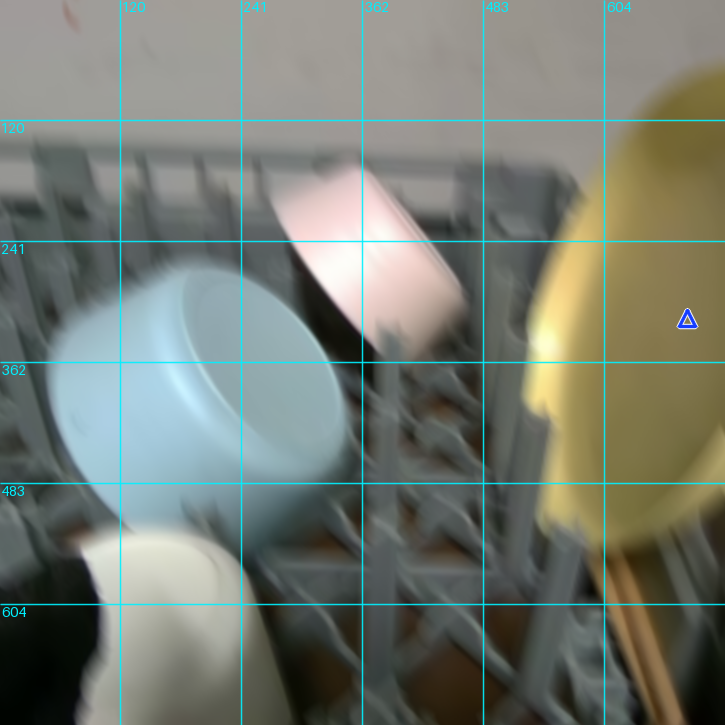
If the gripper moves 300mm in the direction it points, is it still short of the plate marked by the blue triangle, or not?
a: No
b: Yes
a: No
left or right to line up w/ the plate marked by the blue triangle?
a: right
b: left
a: right
